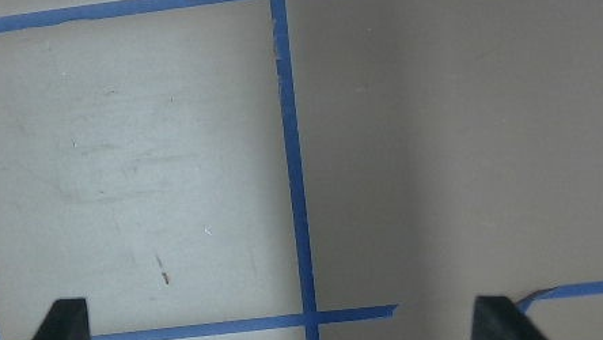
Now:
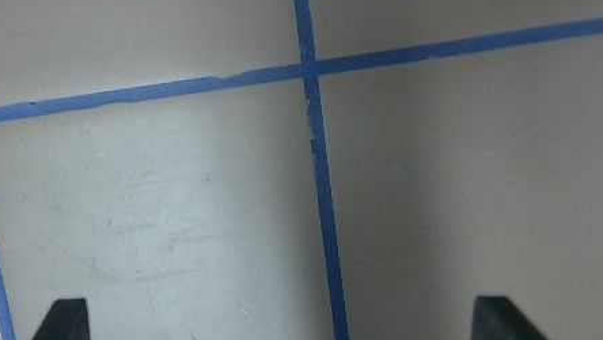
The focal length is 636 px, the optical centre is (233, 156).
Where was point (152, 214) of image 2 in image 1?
[117, 134]
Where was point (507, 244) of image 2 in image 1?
[469, 168]
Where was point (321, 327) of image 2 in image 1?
[284, 249]
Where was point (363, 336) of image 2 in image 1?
[325, 258]
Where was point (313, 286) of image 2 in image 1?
[277, 208]
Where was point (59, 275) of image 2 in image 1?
[23, 195]
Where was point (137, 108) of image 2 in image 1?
[100, 25]
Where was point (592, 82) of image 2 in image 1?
[561, 5]
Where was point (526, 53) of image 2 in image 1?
out of view
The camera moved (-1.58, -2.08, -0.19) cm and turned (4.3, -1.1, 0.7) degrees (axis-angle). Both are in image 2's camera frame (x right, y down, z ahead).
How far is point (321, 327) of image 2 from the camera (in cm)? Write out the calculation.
Same point in image 1: (284, 249)
Lens distortion: small
Corrected for the turn = (284, 249) rotated by (-4.3, 1.1, -0.7) degrees = (299, 298)
Shift in y = 298 - 327 = -29 px
Pixels from centre = 298 - 156 = 142 px
Depth = (focal length * move down - pixels from centre * move ahead) / shift = (636 * (-2.08) - 142 * (-0.19)) / (-29) = (-1322.88 - (-26.98)) / (-29) = -1295.9 / (-29) = 44.7 cm
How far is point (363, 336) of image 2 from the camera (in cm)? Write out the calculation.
Same point in image 1: (325, 258)
Lens distortion: small
Corrected for the turn = (325, 258) rotated by (-4.3, 1.1, -0.7) degrees = (341, 307)
Shift in y = 307 - 336 = -29 px
Pixels from centre = 307 - 156 = 151 px
Depth = (focal length * move down - pixels from centre * move ahead) / shift = (636 * (-2.08) - 151 * (-0.19)) / (-29) = (-1322.88 - (-28.69)) / (-29) = -1294.19 / (-29) = 44.6 cm
